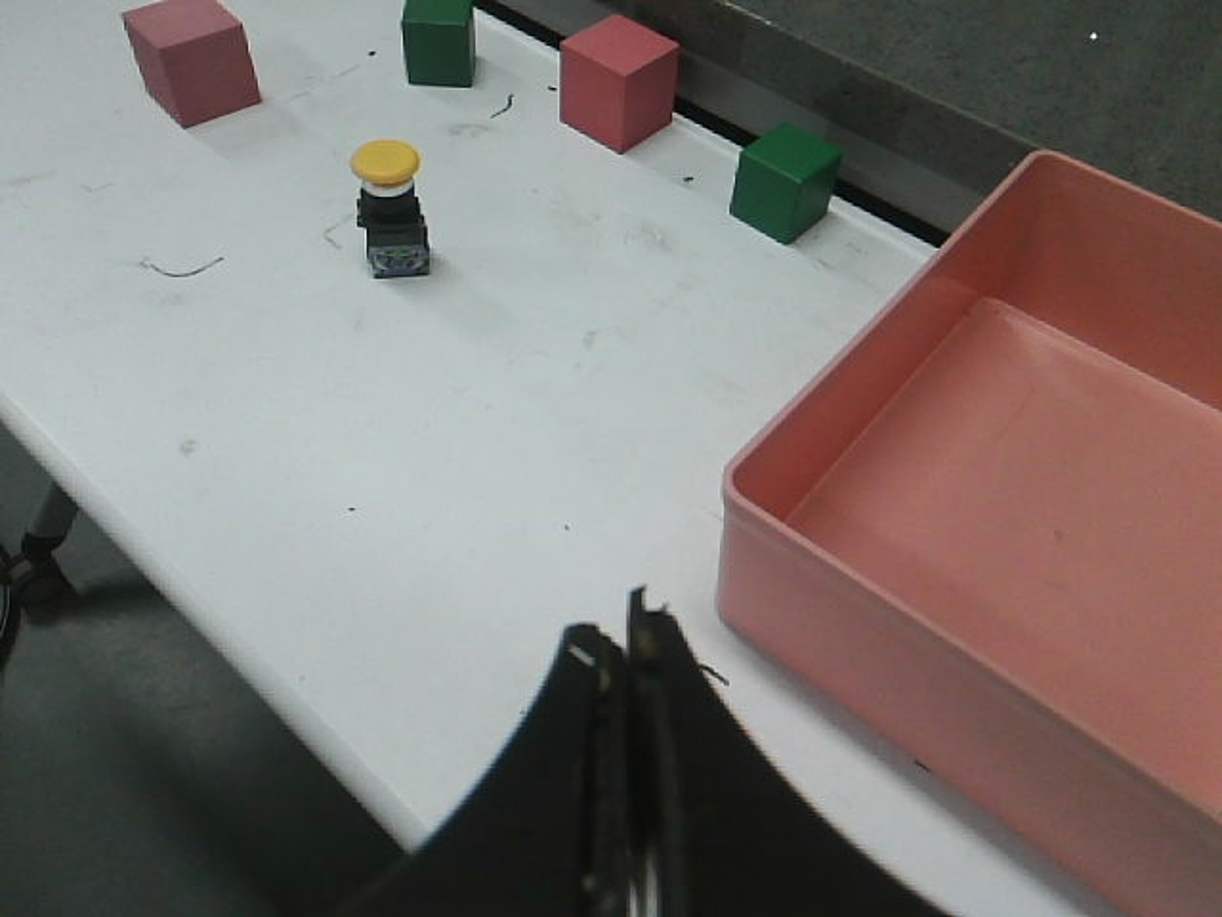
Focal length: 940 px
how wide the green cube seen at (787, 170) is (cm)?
Looks like 6.6 centimeters.

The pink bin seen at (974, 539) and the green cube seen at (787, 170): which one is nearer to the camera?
The pink bin is nearer.

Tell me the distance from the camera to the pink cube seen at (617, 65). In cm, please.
Roughly 63.1 centimeters.

